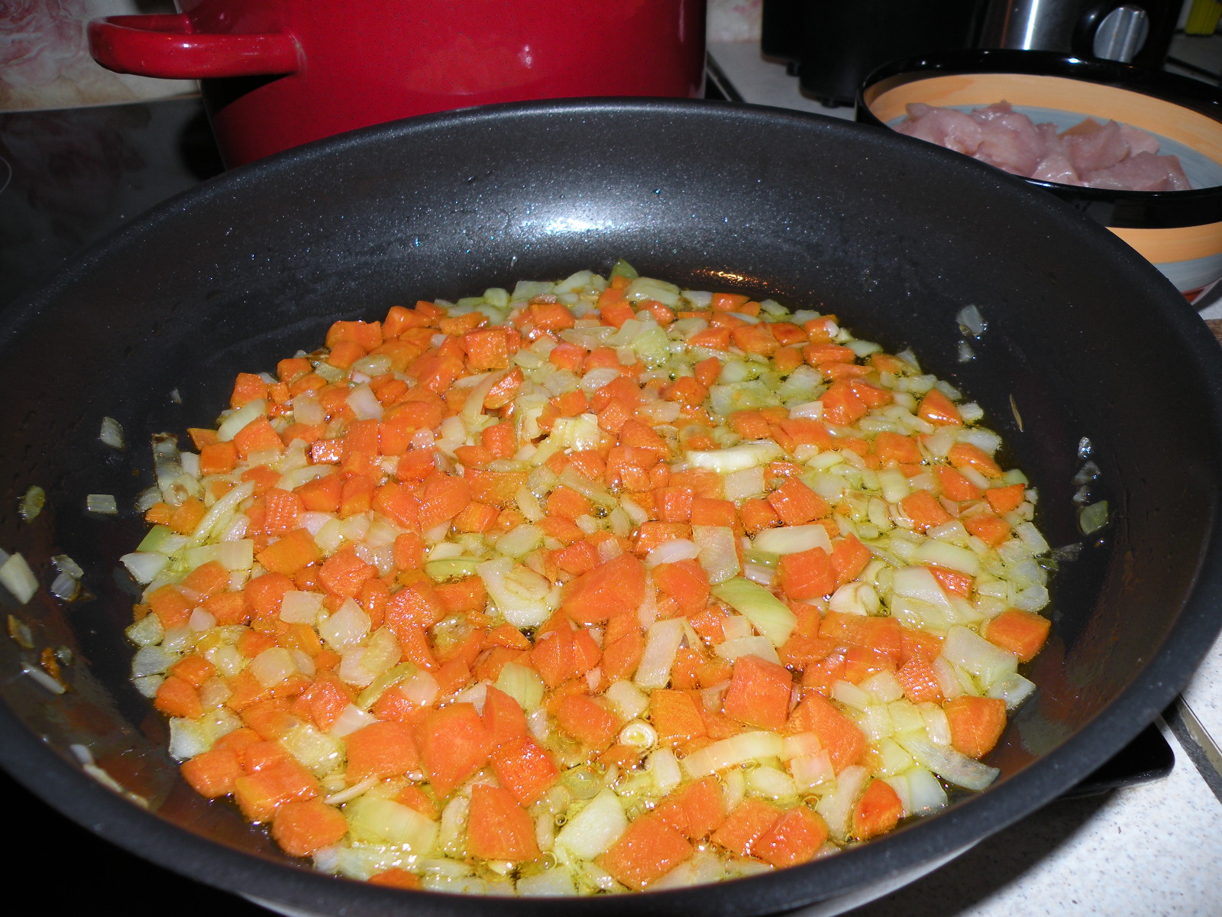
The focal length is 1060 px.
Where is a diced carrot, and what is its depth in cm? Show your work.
Location: (645, 853)
Opposite edges: (606, 870), (682, 835)
Size in the image = √((682 − 606)² + (870 − 835)²) = 84 px
Actual size ≈ 1.7 cm
Distance = focal length × actual size ÷ size in the image = 1060 × 1.7 ÷ 84 = 21.5 cm
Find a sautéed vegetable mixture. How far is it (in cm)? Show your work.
Location: (586, 592)
Opposite edges: (138, 607), (1040, 578)
Size in the image = √((1040 − 138)² + (607 − 578)²) = 902 px
Actual size ≈ 22.3 cm
Distance = focal length × actual size ÷ size in the image = 1060 × 22.3 ÷ 902 = 26.2 cm
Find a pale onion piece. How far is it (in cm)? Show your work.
Location: (732, 752)
Opposite edges: (683, 767), (781, 739)
Size in the image = √((781 − 683)² + (767 − 739)²) = 102 px
Actual size ≈ 2.2 cm
Distance = focal length × actual size ÷ size in the image = 1060 × 2.2 ÷ 102 = 22.9 cm
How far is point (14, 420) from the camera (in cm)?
25.0
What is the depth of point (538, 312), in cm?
33.6
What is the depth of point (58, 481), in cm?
26.5
